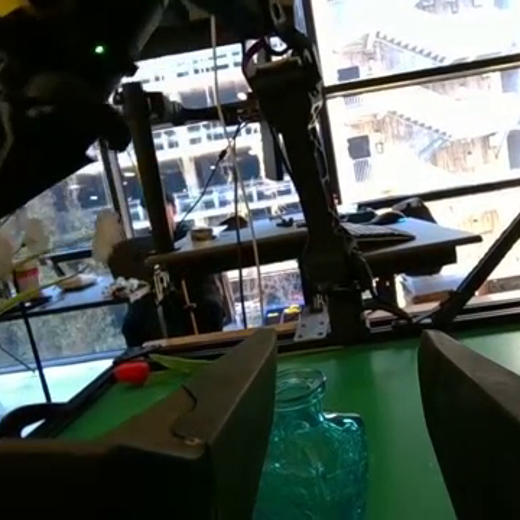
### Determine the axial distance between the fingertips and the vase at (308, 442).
About 13.0 cm

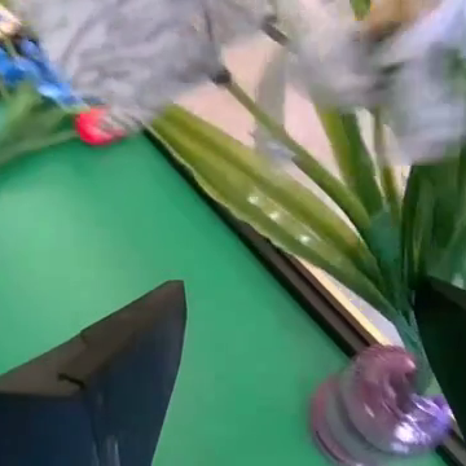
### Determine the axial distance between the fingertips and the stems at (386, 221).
About 1.3 cm

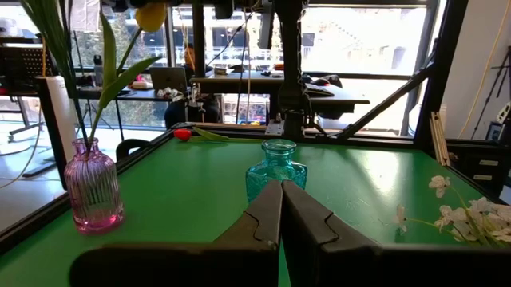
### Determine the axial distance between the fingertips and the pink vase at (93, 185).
About 20.8 cm

